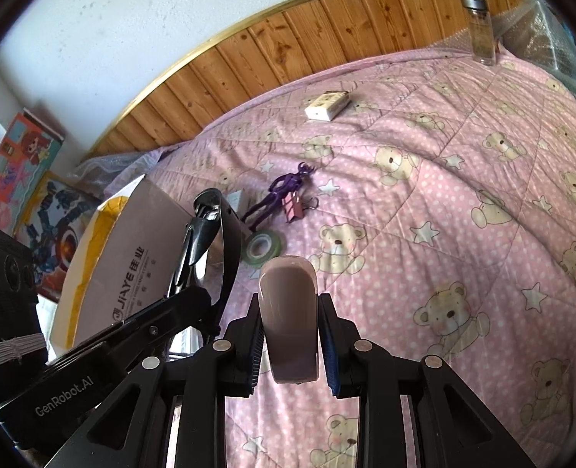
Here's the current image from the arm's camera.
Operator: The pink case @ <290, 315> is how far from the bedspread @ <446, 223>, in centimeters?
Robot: 18.8 centimeters
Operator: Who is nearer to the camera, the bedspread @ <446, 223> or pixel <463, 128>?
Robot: the bedspread @ <446, 223>
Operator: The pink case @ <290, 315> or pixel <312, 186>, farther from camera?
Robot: pixel <312, 186>
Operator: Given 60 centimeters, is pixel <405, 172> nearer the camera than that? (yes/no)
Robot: yes
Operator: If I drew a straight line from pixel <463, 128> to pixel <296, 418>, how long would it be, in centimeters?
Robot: 39.4 centimeters
